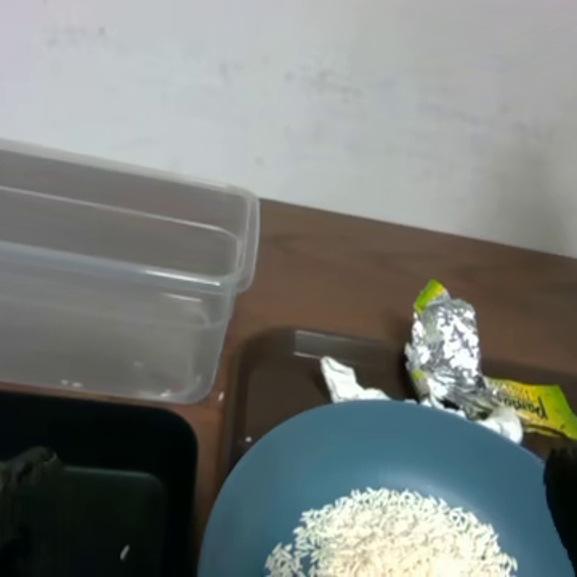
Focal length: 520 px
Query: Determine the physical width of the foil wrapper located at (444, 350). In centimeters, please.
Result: 5.3 cm
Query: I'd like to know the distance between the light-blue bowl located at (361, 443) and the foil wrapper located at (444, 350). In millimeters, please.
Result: 113 mm
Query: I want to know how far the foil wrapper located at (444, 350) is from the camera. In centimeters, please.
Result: 36.7 cm
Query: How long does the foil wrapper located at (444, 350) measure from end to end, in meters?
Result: 0.090 m
